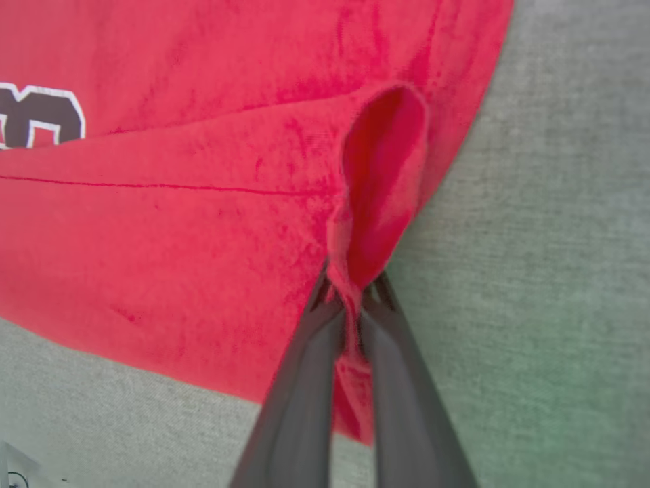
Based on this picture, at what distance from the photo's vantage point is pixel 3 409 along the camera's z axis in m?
0.202

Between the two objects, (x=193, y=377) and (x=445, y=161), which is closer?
(x=445, y=161)

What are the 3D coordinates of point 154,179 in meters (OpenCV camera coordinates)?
(-0.058, -0.022, 0.117)

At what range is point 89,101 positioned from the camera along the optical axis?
0.126m

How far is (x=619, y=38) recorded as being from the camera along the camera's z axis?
0.066 m

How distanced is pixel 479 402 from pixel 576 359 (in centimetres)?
2.8

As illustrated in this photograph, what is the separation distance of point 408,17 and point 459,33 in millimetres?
13

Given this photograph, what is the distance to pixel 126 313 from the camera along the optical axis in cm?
13.3

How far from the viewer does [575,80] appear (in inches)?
2.77

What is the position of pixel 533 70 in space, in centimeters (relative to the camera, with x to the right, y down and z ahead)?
(4.9, -4.1, 7.3)

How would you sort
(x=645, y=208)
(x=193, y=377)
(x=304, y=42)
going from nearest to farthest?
1. (x=645, y=208)
2. (x=304, y=42)
3. (x=193, y=377)

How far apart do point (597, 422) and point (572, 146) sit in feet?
0.231

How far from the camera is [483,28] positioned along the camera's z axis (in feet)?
0.245

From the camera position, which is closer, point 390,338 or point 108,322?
point 390,338

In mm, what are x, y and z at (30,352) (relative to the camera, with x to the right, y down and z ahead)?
(-150, 55, 174)

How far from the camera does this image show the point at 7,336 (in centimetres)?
17.9

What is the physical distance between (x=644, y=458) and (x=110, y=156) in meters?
0.188

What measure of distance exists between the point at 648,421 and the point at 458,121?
89 mm

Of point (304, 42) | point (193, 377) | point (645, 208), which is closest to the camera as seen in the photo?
point (645, 208)

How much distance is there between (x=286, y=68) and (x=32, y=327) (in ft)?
0.562

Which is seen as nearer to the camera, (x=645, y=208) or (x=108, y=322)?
(x=645, y=208)

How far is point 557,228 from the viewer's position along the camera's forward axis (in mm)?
76

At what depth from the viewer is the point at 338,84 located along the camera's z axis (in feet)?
0.293
